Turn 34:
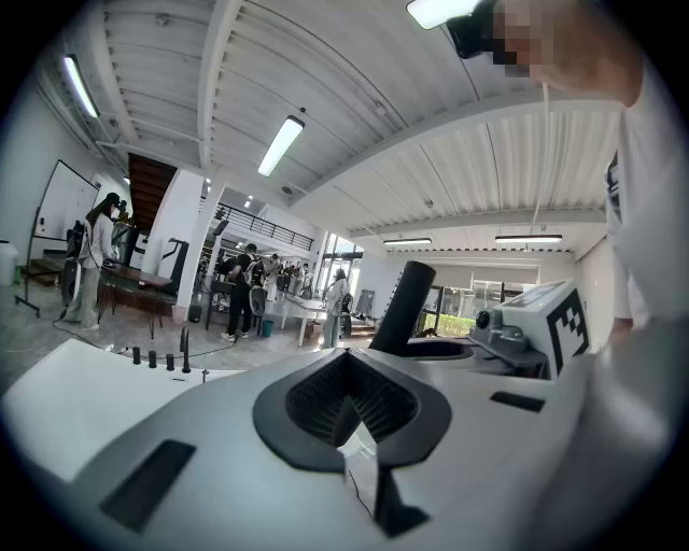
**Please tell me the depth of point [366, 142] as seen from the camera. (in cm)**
152

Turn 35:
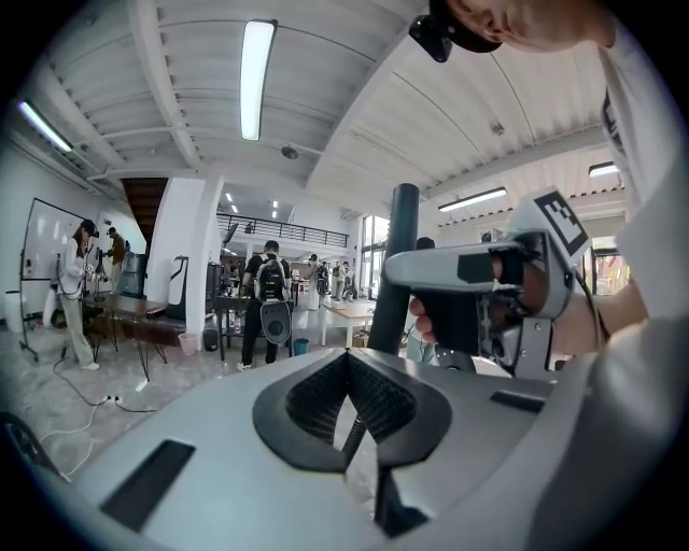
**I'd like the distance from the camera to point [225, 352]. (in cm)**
183

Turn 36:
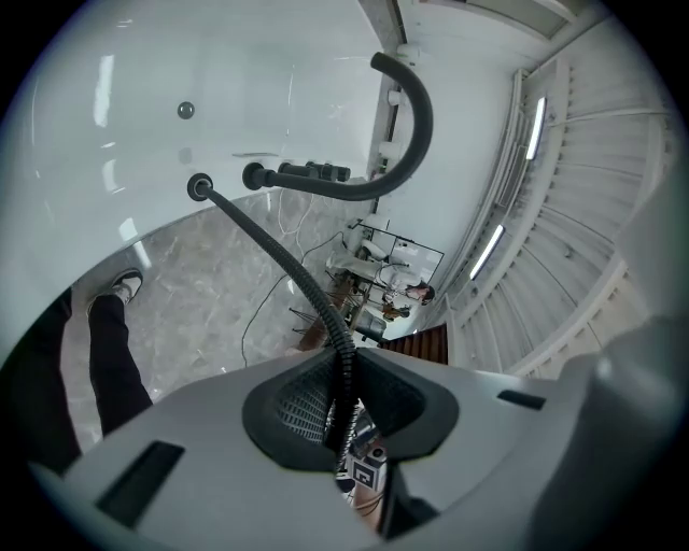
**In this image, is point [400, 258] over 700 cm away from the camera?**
no

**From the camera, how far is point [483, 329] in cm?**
219

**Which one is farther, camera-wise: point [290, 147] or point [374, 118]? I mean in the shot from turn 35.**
point [290, 147]

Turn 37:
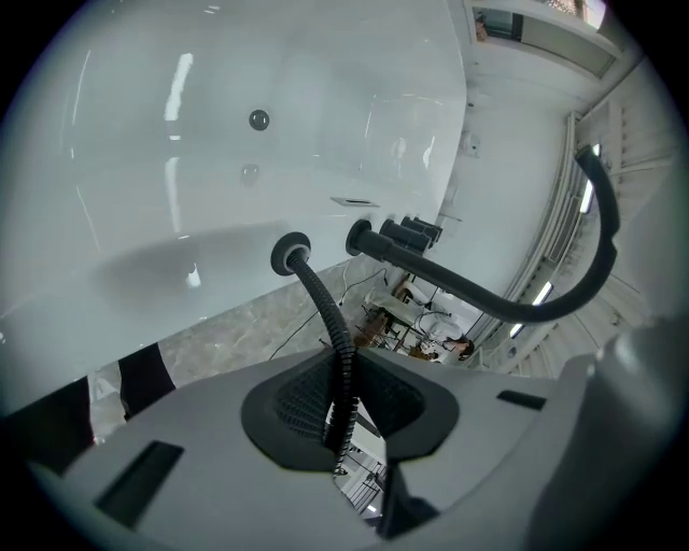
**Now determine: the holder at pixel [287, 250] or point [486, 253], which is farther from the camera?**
point [486, 253]

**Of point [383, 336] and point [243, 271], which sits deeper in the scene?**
point [383, 336]

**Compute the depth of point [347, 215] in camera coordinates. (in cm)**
20

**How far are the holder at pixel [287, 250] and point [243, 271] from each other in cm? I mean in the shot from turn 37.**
4

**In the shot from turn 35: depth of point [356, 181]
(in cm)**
249

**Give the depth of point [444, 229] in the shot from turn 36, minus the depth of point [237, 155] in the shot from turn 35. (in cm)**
168

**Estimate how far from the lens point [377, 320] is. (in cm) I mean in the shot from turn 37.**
299

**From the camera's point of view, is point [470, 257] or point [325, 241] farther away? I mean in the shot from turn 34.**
point [325, 241]

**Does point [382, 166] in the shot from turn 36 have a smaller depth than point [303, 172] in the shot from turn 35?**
no

